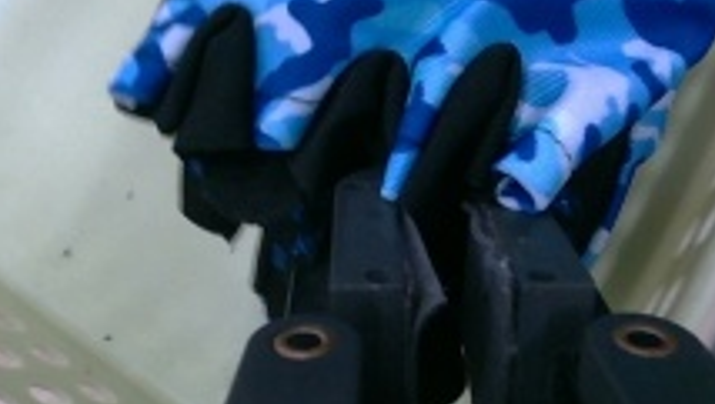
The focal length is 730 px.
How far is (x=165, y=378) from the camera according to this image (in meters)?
0.18

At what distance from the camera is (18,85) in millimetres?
208

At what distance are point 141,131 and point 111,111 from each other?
1.2 centimetres

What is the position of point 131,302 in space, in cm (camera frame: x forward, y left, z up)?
(18.4, 5.6, -2.5)

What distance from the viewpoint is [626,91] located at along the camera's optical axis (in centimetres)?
8.2

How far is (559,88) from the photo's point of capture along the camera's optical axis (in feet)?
0.27

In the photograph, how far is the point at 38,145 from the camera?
0.20 m

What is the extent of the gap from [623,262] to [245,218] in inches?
3.93

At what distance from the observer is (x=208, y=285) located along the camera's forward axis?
0.18m

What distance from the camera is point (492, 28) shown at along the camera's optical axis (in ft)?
0.27

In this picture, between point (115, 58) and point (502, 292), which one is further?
point (115, 58)

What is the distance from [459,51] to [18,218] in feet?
0.51

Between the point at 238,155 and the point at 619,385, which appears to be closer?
the point at 619,385

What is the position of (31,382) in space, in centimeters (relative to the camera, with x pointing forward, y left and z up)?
(14.3, 6.3, -3.5)

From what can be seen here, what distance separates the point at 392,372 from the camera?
0.07m

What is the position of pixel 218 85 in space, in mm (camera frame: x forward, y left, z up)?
(90, 17, 15)

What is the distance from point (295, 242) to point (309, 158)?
11 millimetres

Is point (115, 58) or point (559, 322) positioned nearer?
point (559, 322)

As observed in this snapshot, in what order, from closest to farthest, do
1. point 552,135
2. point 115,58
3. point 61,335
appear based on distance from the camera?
point 552,135, point 61,335, point 115,58

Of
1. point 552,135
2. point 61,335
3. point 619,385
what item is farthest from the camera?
point 61,335

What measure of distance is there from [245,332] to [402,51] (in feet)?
0.35

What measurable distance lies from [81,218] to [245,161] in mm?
117

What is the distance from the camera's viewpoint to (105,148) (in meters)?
0.20
